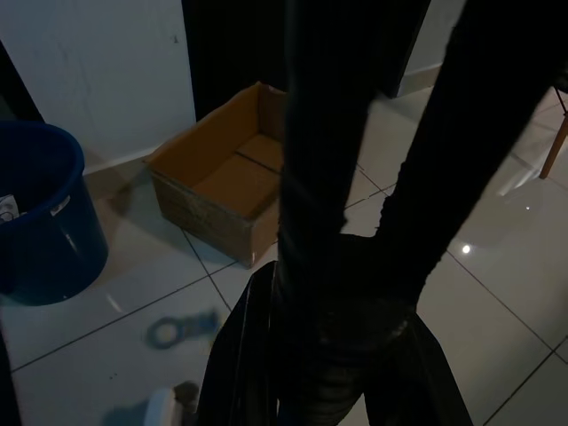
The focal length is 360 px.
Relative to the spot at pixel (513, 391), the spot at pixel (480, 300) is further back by 119mm.
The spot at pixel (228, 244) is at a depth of 853mm.
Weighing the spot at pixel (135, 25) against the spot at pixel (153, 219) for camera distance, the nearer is the spot at pixel (135, 25).
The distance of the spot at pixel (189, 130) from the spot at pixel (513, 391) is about 948mm.
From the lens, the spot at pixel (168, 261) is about 872mm away.
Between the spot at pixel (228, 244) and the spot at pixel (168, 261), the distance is 157mm.
